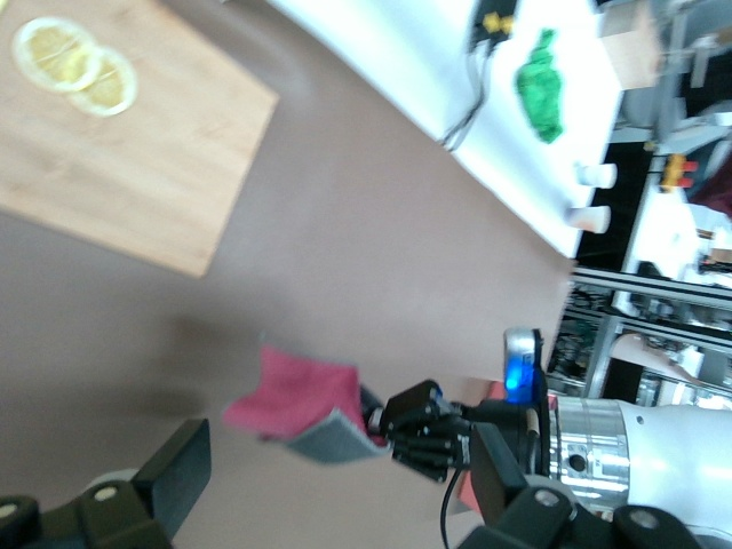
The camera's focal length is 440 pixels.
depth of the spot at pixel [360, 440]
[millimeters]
395 millimeters
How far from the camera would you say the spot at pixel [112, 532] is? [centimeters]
9.1 centimeters
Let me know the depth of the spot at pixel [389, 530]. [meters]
0.881 meters
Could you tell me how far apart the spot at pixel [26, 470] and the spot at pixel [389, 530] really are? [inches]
26.1 inches
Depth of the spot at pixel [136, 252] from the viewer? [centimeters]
46.5 centimeters
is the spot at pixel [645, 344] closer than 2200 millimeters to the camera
Yes
